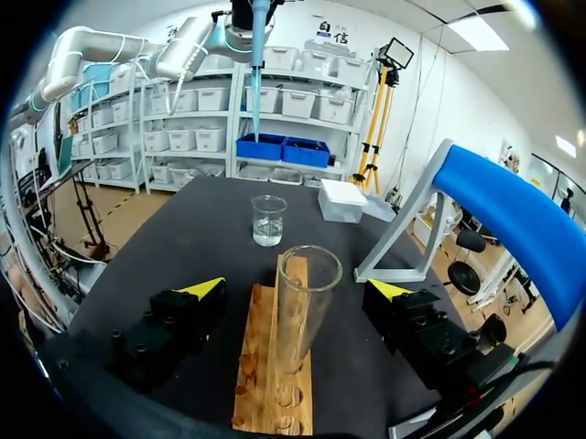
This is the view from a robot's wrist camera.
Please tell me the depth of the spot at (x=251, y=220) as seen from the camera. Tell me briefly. Close to 0.44 m.
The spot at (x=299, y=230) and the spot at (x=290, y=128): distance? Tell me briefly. That's roughly 1.93 m.
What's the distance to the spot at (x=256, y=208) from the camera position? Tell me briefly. Maybe 0.33 m.
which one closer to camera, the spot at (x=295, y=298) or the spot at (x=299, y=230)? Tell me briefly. The spot at (x=295, y=298) is nearer.
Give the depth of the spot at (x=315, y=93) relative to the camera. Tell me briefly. 1.37 m, roughly.
